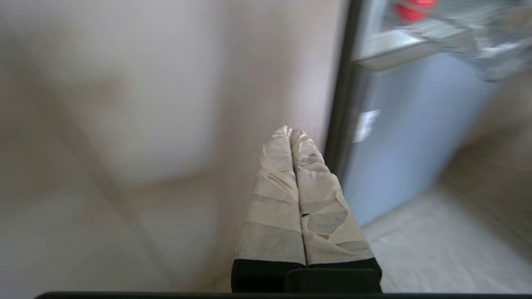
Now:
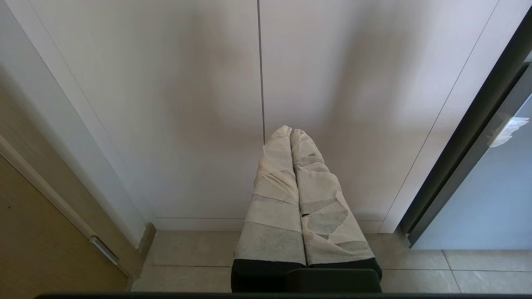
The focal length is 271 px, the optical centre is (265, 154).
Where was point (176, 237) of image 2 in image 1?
hidden
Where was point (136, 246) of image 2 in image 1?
hidden
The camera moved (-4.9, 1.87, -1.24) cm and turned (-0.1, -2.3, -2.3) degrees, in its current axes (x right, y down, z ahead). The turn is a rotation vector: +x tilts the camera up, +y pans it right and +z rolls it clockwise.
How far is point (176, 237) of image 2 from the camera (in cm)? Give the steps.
Match in image 1: hidden, so can't triangulate
Estimated depth ≈ 113.3 cm
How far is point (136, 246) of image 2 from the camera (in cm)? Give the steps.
Match in image 1: hidden, so can't triangulate
Estimated depth ≈ 100.4 cm
